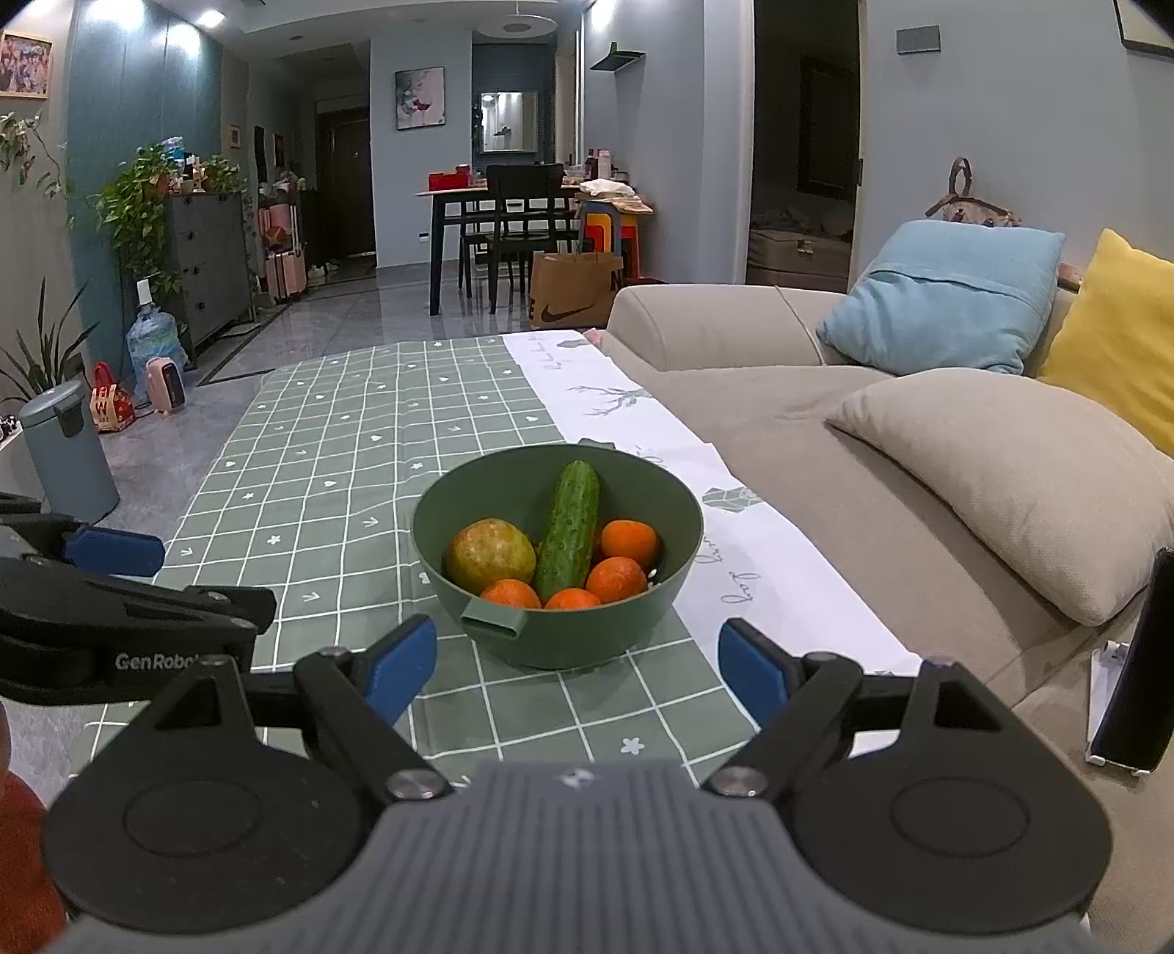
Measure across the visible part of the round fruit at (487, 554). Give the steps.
Real span ≈ 6.2 cm
Edge pixels: (444, 565), (531, 544)
Span in the image = √((531 - 444)² + (565 - 544)²) = 89 px
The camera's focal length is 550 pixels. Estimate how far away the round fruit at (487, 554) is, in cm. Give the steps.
Distance = focal length × real span / span in the image = 550 × 6.2 / 89 = 38.3 cm
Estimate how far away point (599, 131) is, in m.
3.199
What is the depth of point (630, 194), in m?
2.588
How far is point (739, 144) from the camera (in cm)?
203.4
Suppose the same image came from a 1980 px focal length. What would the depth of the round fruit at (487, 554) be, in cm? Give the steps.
Distance = focal length × real span / span in the image = 1980 × 6.2 / 89 = 137.9 cm
